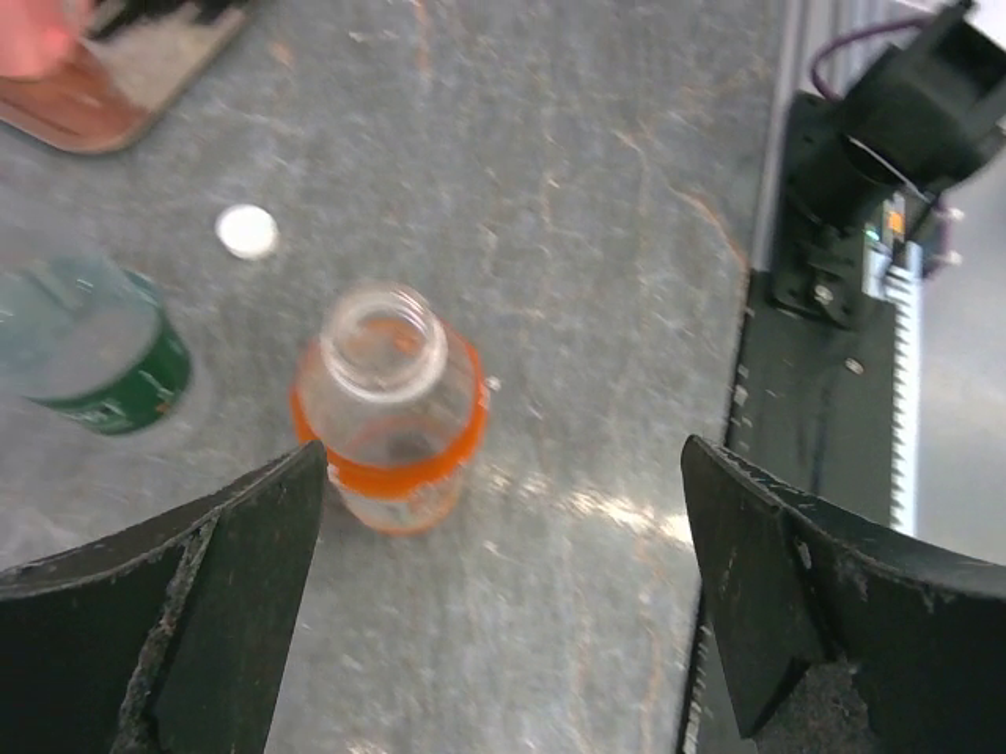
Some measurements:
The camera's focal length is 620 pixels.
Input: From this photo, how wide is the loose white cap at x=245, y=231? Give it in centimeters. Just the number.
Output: 3.7
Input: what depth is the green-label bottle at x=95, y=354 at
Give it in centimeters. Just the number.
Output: 23.2
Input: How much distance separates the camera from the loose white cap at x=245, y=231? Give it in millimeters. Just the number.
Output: 384
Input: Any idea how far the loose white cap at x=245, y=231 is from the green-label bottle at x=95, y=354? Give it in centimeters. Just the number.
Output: 17.3
